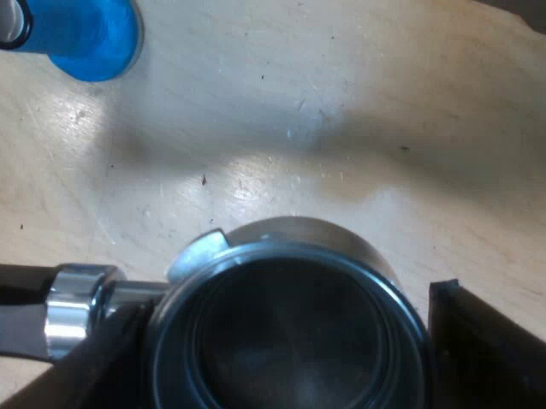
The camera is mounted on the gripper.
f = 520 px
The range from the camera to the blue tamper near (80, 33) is 23.2 cm.
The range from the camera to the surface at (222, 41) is 25.5 cm.
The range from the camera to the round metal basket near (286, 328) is 12.6 cm.
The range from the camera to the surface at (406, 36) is 23.6 cm.
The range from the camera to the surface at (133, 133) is 27.6 cm.
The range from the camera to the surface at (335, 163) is 25.6 cm.
